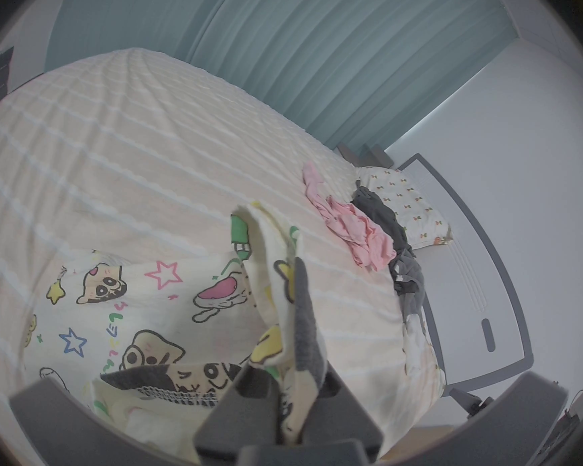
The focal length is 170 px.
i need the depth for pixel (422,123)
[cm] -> 115.5
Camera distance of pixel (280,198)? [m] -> 0.432
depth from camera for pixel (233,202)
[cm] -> 32.8
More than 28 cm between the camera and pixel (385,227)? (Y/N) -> Y
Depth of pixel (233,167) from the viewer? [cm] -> 38.8
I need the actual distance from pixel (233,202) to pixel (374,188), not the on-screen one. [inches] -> 35.8
